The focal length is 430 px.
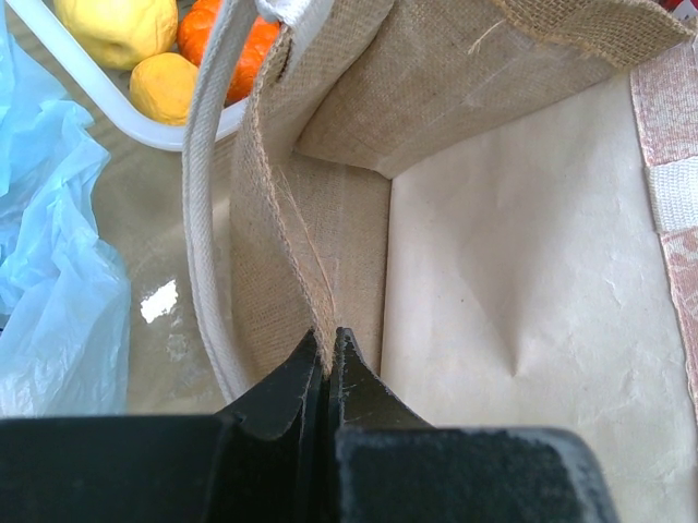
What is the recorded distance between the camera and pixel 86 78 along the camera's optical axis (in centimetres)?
21.9

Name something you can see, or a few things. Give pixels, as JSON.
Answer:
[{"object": "white handle", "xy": [208, 196]}]

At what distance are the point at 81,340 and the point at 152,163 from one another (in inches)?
7.28

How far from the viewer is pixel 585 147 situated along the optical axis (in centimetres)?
25.5

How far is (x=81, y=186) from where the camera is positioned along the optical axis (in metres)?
0.211

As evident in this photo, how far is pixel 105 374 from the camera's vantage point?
0.648 feet

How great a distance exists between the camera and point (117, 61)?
28.8cm

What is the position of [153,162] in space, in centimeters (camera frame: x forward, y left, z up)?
(32.3, 15.5, 7.8)

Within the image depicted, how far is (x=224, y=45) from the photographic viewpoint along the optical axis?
0.117 m

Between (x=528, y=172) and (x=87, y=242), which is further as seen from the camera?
(x=528, y=172)

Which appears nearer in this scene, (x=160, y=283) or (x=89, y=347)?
(x=89, y=347)

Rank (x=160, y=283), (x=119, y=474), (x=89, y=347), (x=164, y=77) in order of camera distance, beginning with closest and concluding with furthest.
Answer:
(x=119, y=474) < (x=89, y=347) < (x=164, y=77) < (x=160, y=283)

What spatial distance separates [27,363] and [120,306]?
41mm

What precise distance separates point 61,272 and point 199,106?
0.400ft

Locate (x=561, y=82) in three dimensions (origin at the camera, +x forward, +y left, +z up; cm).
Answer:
(23.8, -11.6, 10.4)

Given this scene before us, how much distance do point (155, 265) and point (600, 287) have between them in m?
0.303

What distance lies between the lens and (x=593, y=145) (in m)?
0.252

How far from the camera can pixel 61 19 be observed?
26.8 cm
